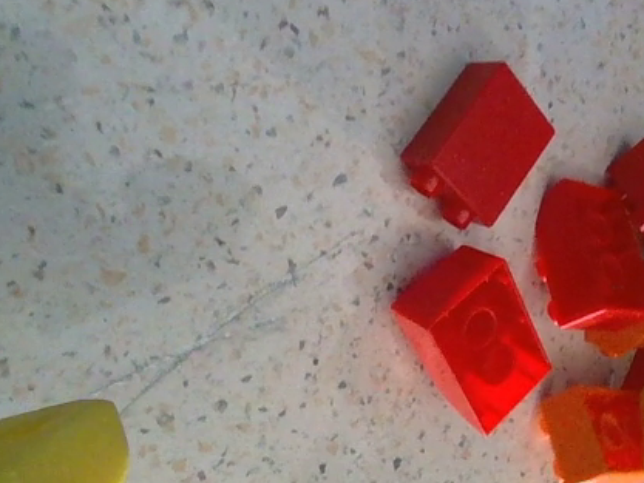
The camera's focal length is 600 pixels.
**Question:** As a diptych made by cutting this image in two, which panel omits the red lego at <484, 136>, left or right?
**Answer:** left

**Question:** If the photo were cut vertically halfway between the small orange brick at <590, 423> and the red lego at <484, 136>, would the small orange brick at <590, 423> be on the right or left piece?
**Answer:** right

**Question:** If I add a logo on one half, which half makes it overlap the small orange brick at <590, 423>, right or left?
**Answer:** right

